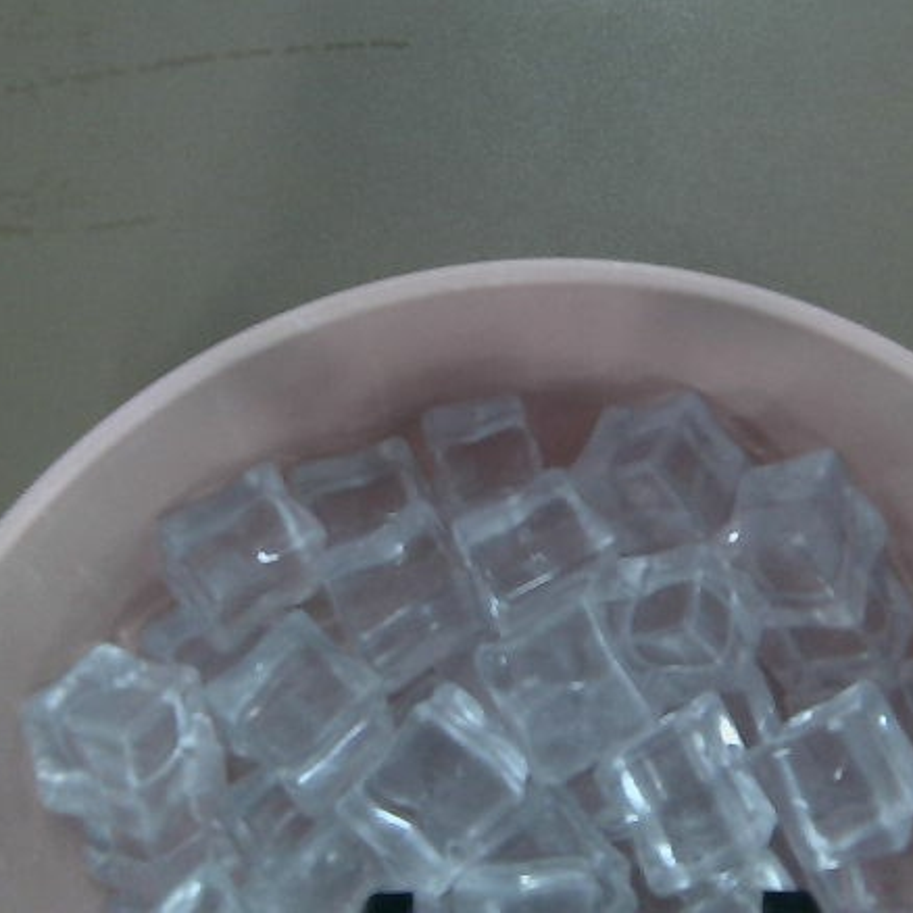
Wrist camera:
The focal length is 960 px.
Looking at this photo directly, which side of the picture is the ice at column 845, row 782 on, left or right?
right
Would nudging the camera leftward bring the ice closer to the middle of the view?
no
